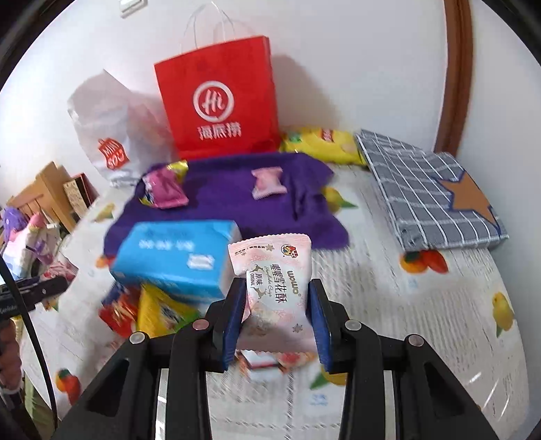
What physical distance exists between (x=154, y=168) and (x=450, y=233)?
0.57 metres

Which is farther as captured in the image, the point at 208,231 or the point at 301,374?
the point at 208,231

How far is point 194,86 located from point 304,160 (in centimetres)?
26.2

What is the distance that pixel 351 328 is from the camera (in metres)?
0.07

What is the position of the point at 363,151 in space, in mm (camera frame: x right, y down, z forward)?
(176, -133, 369)

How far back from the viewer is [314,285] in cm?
10.4

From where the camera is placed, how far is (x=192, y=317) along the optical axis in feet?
0.66

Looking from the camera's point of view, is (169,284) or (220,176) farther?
(220,176)

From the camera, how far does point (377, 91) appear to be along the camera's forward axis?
406 millimetres

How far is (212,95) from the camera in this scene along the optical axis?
0.35 m

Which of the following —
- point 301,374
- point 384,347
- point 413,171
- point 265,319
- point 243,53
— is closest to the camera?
point 384,347

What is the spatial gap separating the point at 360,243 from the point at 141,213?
14.47 inches

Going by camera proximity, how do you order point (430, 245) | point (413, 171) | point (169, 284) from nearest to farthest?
point (169, 284), point (430, 245), point (413, 171)

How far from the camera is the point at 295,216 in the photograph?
30.5cm

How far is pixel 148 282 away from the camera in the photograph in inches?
7.91

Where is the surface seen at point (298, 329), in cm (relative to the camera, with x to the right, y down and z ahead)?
(1.4, 5.4, 9.7)

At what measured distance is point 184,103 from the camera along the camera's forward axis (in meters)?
0.37

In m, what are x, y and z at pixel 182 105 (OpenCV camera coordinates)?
(-0.180, -0.236, 0.368)

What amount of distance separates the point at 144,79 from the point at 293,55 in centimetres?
38.7

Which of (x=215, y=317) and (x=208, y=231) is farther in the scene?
(x=208, y=231)

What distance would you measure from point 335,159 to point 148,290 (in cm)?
40.4

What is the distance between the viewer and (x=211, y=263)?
201 millimetres

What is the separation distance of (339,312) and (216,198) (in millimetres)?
326
